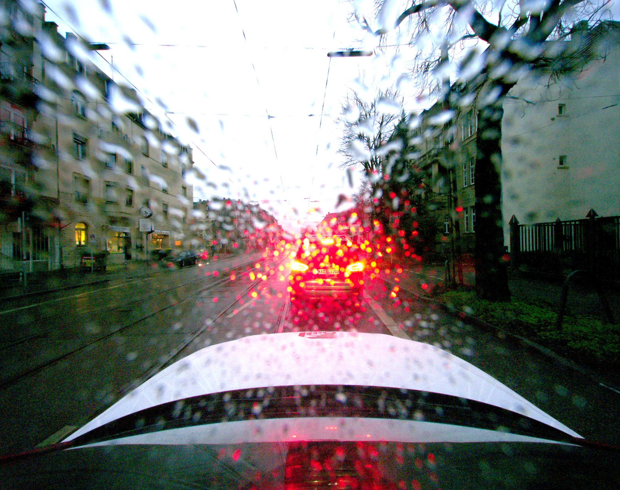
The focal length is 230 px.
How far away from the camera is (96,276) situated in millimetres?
13661

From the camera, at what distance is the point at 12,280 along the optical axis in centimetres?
1194

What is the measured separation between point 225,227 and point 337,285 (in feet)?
185

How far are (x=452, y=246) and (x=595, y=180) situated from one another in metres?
18.5

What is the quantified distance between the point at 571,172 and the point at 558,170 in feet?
3.04

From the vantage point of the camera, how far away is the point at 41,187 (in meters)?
15.7

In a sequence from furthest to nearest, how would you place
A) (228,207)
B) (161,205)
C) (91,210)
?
1. (228,207)
2. (161,205)
3. (91,210)

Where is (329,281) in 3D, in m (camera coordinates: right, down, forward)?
(0.33, 0.84, 5.24)

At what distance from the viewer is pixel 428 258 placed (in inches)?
646

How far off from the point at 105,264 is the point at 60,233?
163 inches

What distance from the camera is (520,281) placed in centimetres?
814

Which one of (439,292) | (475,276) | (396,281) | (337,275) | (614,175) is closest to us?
(337,275)

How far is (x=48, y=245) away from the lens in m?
16.3

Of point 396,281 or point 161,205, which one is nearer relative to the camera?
point 396,281

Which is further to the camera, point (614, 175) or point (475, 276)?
point (614, 175)

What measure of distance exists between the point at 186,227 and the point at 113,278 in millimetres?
23970

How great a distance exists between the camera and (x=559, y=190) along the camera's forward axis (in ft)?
57.0

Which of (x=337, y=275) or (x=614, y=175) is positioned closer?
(x=337, y=275)

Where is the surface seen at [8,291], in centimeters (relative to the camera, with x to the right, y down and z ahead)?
(-1242, 193, 943)

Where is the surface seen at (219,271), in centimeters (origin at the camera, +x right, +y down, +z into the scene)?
(-593, 172, 1450)

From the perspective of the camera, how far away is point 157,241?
3798cm

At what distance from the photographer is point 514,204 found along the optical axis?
56.3 feet

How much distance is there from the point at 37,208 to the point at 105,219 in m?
5.26
